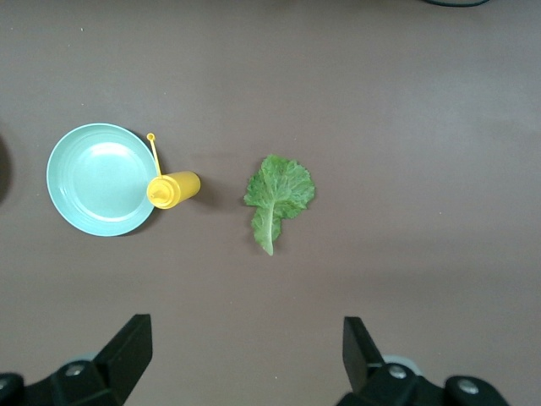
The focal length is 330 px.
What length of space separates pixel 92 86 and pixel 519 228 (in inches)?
32.10

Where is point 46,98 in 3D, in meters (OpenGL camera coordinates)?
(-0.399, 0.187, -0.572)

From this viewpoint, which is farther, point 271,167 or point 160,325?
point 160,325

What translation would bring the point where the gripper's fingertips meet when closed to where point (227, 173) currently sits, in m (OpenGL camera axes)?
(-0.070, 0.115, -0.425)

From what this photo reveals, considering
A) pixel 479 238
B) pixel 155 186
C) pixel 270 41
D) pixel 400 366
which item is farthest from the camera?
pixel 479 238

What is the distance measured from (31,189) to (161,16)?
15.36 inches

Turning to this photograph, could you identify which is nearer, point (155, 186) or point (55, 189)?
point (155, 186)

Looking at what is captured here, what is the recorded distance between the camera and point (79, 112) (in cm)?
57.6

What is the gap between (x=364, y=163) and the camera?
1.923 feet

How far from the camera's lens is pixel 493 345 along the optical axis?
634 millimetres

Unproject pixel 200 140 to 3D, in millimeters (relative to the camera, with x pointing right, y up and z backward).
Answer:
(-128, 113, -581)

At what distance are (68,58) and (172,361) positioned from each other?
589 millimetres

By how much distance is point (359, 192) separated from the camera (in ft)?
1.946

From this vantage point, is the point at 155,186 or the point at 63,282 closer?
the point at 155,186

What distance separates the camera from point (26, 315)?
0.627m

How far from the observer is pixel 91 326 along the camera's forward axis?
2.067 feet

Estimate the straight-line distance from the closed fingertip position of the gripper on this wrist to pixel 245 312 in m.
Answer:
0.486

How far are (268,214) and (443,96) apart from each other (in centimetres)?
37.1

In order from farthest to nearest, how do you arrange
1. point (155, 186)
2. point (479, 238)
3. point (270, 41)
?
point (479, 238)
point (270, 41)
point (155, 186)

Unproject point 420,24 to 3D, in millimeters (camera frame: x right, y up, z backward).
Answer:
(253, 308, -554)

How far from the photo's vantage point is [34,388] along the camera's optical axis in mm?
104

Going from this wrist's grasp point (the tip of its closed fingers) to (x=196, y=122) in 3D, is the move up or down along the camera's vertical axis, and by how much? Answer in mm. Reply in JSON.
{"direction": "up", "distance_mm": 205}

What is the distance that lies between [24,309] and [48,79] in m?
0.434

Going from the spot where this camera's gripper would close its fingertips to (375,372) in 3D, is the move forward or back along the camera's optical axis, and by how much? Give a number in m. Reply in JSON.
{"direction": "back", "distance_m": 0.056}

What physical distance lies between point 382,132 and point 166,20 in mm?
419

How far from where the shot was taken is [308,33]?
55.6 centimetres

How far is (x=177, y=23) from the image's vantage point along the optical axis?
0.554 meters
